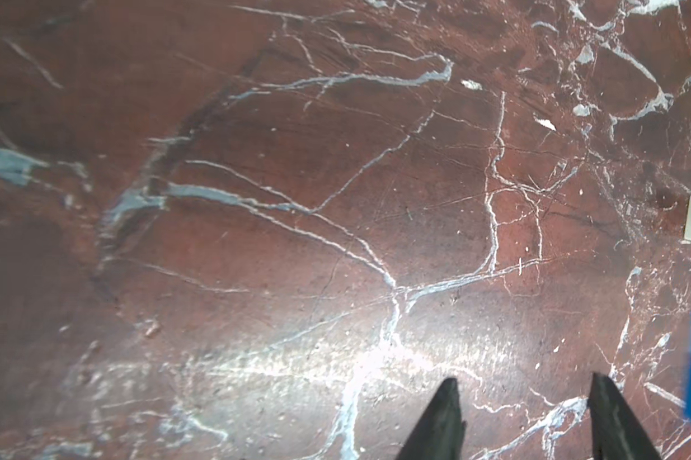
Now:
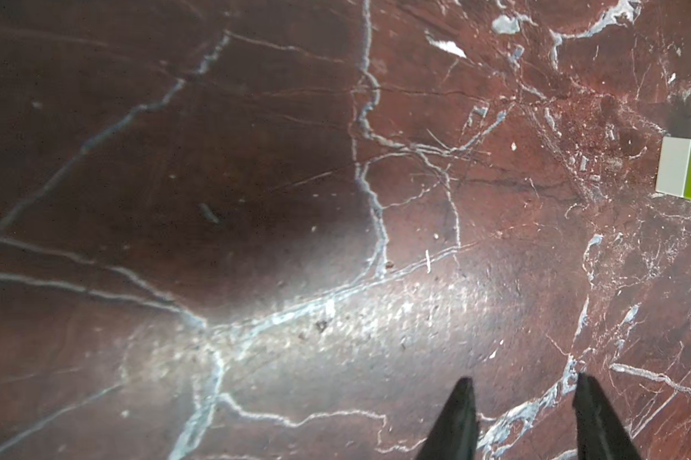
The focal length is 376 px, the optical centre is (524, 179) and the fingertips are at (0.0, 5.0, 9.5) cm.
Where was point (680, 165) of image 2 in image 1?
out of view
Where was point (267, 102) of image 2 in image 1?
[446, 151]
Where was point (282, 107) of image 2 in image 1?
[452, 155]
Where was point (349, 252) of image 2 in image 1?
[474, 251]
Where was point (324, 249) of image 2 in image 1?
[461, 246]
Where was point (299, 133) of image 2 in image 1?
[459, 171]
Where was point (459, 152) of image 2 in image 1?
[546, 192]
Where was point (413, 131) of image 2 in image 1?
[520, 175]
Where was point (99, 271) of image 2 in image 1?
[353, 241]
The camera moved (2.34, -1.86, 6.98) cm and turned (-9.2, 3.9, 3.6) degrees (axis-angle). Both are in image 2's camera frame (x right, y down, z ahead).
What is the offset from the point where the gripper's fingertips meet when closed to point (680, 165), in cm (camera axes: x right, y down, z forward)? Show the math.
Match in image 1: out of view, so can't triangulate
Depth by eye ≈ 21.9 cm
Right of the camera = (x − centre x) × depth ÷ focal length = (680 − 524) × 21.9 ÷ 376 = 9.1 cm
Down from the camera = (y − centre y) × depth ÷ focal length = (165 − 179) × 21.9 ÷ 376 = -0.8 cm
From the fingertips = (right, down, depth) − fingertips = (9.1, -0.8, 21.9) − (0.0, 5.0, 9.5) = (9.1, -5.8, 12.4) cm
Between the fingers? no
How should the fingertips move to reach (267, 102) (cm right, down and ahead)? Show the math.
Match in image 1: (446, 151)
Lens distortion: small
Without the rotation = (446, 151) rotated by (9.2, -3.9, -3.6) degrees = (413, 94)
Shift in x = 413 − 267 = 146 px
Pixels from centre = 413 − 524 = -111 px
Depth = (focal length × move right − pixels from centre × move ahead) ÷ shift = (376 × 2.34 − (-111) × 6.98) ÷ 146 = (879.84 − (-774.78)) ÷ 146 = 1654.62 ÷ 146 = 11.3 cm
Right of the camera = (x − centre x) × depth ÷ focal length = (267 − 524) × 11.3 ÷ 376 = -7.7 cm
Down from the camera = (y − centre y) × depth ÷ focal length = (102 − 179) × 11.3 ÷ 376 = -2.3 cm
From the fingertips = (right, down, depth) − fingertips = (-7.7, -2.3, 11.3) − (0.0, 5.0, 9.5) = (-7.7, -7.3, 1.8) cm
Between the fingers? no
